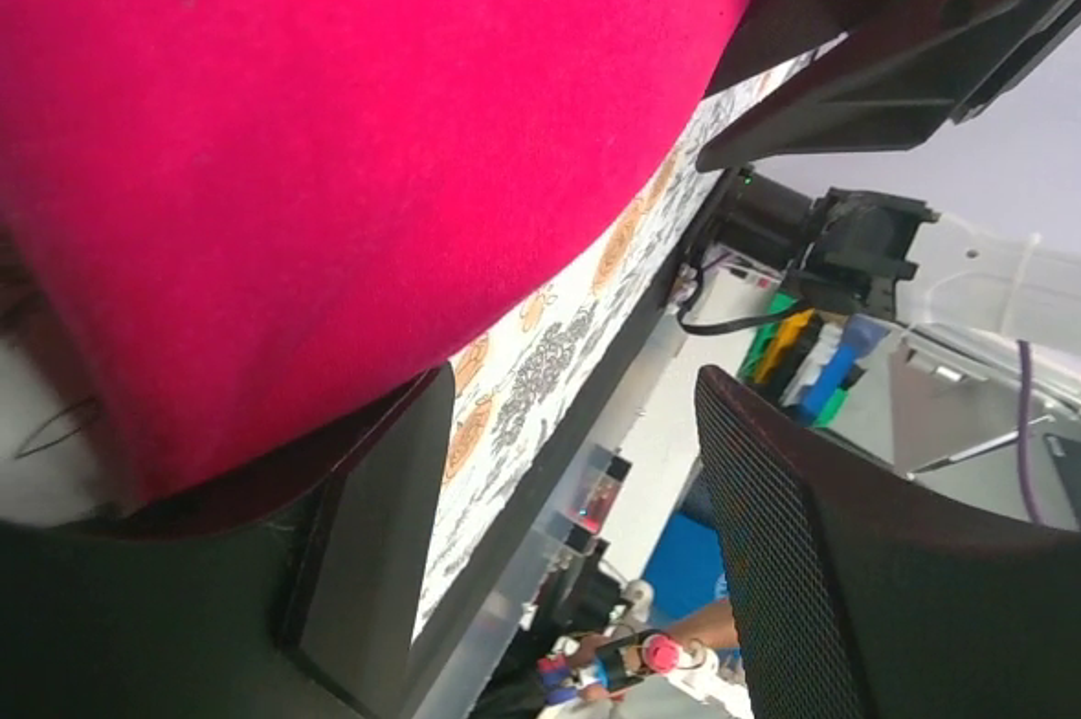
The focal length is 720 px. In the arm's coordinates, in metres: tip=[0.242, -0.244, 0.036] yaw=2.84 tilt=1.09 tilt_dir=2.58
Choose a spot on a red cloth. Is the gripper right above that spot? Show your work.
Red cloth: at (333, 88)
Spot straight below the gripper: (502, 341)
Gap right in the image ≈ -0.011 m
Gap up in the image ≈ 0.086 m
Image right, in the arm's axes = (cos(yaw), sin(yaw)) = (cos(2.84), sin(2.84)) = (-0.955, 0.297)
Image up, in the arm's axes = (-sin(yaw), cos(yaw)) = (-0.297, -0.955)
Move = gap right * image right + gap up * image up = -0.011 * (-0.955, 0.297) + 0.086 * (-0.297, -0.955) = (-0.015, -0.085) m
Goal = tip + move = (0.242, -0.244) + (-0.015, -0.085) = (0.227, -0.329) m
Length of the move = sqrt((-0.015)^2 + (-0.085)^2) = 0.086 m
Lined up (within 0.02 m)? 0.086 >= 0.02, so no
